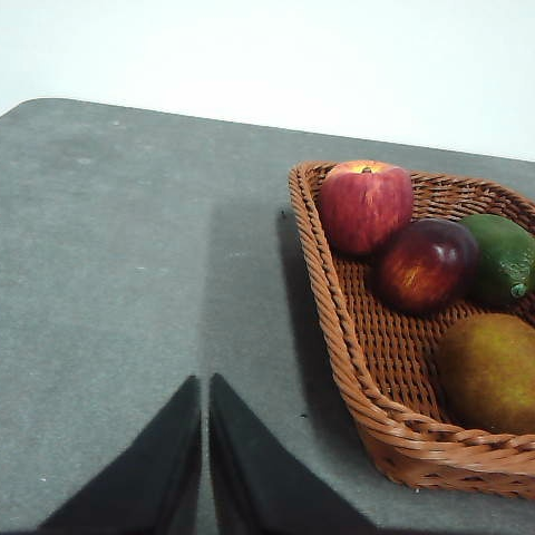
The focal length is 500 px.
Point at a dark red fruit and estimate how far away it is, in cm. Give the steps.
Location: (426, 264)
Edge pixels: (404, 227), (446, 301)
Size in pixels = √((446 − 404)² + (301 − 227)²) = 85 px
Real size ≈ 5.4 cm
Depth = focal length × real size / size in pixels = 500 × 5.4 / 85 = 31.8 cm
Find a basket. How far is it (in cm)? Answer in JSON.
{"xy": [365, 390], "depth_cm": 20.6}
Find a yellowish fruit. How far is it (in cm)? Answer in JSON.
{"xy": [498, 373], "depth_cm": 24.3}
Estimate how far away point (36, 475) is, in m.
0.223
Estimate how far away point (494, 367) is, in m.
0.246
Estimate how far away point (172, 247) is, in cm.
40.1
